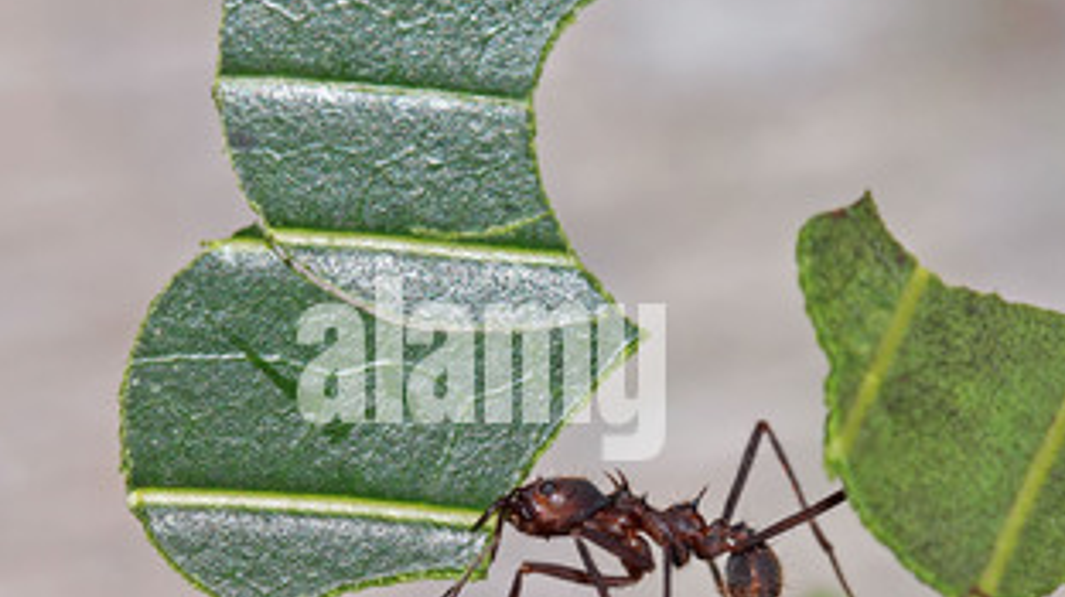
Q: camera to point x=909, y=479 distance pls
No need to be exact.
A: 2in
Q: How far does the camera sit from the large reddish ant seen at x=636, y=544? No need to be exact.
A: 3in
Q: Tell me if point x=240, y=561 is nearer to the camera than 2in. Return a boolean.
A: false
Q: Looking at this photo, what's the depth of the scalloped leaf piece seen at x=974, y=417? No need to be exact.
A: 2in
